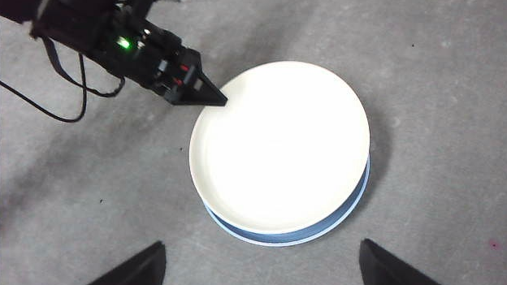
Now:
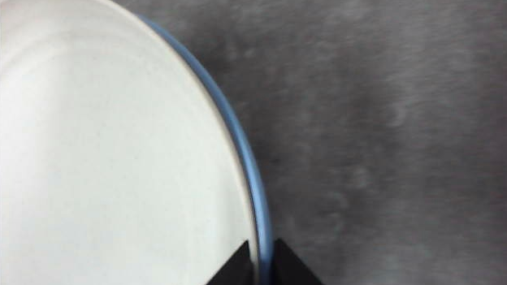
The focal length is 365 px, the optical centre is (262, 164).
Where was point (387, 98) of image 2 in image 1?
[391, 114]
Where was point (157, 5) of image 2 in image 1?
[275, 45]
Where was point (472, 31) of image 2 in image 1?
[436, 94]
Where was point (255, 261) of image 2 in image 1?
on the gripper
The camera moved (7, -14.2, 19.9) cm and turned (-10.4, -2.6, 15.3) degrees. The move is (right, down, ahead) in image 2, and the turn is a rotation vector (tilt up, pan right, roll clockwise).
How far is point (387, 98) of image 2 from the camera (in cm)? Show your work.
In image 1: (391, 114)
Lens distortion: small
With the camera's turn undone = (391, 114) rotated by (10.4, 2.6, -15.3) degrees = (389, 6)
Shift in y = 6 - 98 = -92 px
Pixels from centre = 6 - 164 = -158 px
Depth = (focal length * move down - pixels from centre * move ahead) / shift = (365 * (-14.2) - (-158) * 19.9) / (-92) = (-5183 - (-3144.2)) / (-92) = -2038.8 / (-92) = 22.2 cm
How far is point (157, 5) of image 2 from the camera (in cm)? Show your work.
In image 1: (275, 45)
Lens distortion: small
With the camera's turn undone = (275, 45) rotated by (10.4, 2.6, -15.3) degrees = (249, -35)
Shift in x = 249 - 157 = 92 px
Pixels from centre = 249 - 262 = -13 px
Depth = (focal length * move right - pixels from centre * move ahead) / shift = (365 * 7 - (-13) * 19.9) / 92 = (2555 - (-258.7)) / 92 = 2813.7 / 92 = 30.6 cm
